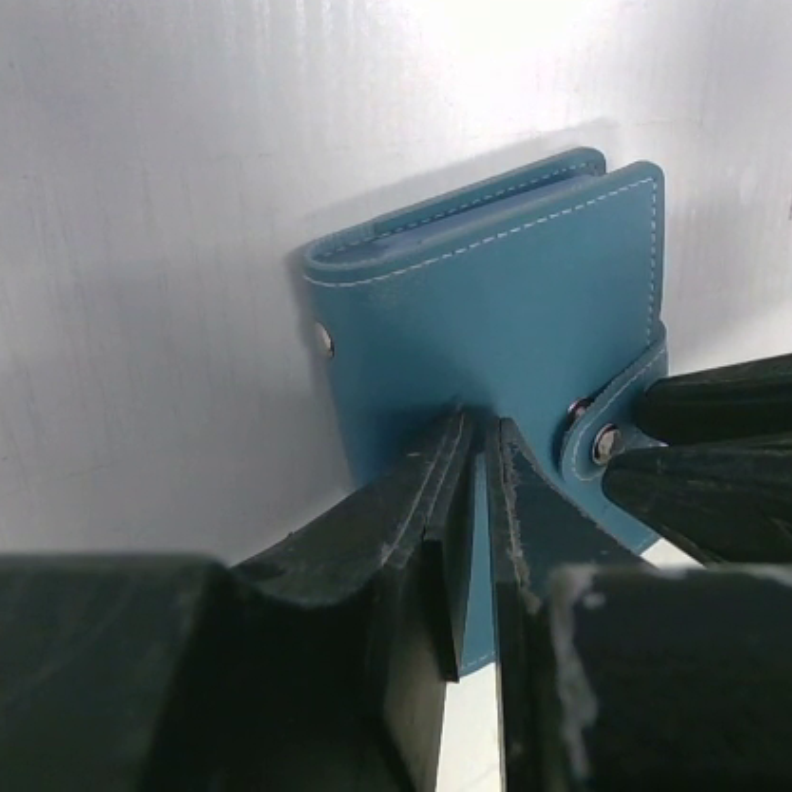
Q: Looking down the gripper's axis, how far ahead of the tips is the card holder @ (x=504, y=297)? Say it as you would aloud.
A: two centimetres
